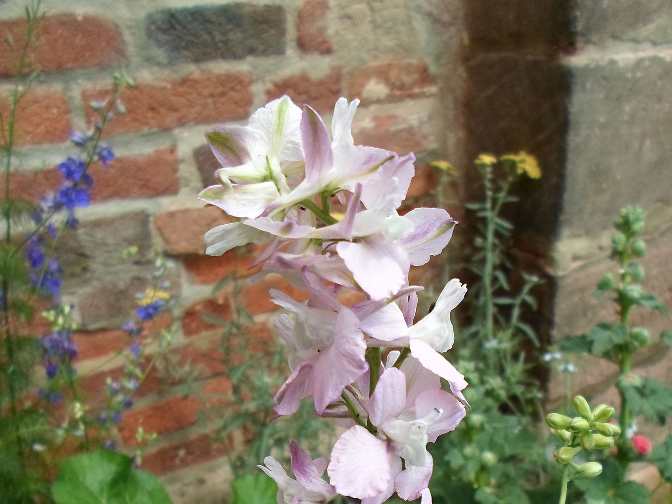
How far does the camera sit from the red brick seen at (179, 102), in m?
1.080
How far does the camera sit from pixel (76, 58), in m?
1.009
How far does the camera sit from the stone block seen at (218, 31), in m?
1.074
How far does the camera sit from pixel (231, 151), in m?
0.643
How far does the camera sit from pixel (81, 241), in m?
1.063
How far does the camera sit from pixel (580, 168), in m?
1.196
